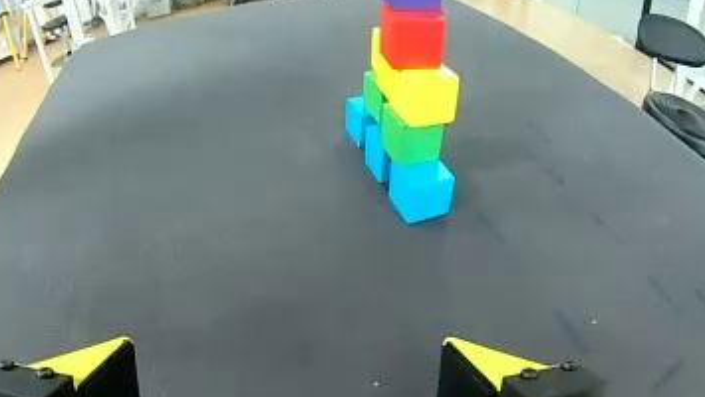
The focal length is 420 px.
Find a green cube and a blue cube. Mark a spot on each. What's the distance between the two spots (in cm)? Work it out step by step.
Green cube: pixel (412, 143), depth ≈ 24.0 cm
Blue cube: pixel (420, 191), depth ≈ 24.4 cm
Offset across the image ≈ 2.9 cm
Depth offset = 24.4 - 24.0 = 0.4 cm
Distance = √(offset across the image² + depth offset²) = √(2.9² + 0.4²) = 2.9 cm
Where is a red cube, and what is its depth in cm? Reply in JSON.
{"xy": [412, 32], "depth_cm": 21.1}
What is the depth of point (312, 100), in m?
0.389
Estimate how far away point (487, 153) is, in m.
0.306
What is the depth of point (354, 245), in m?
0.246
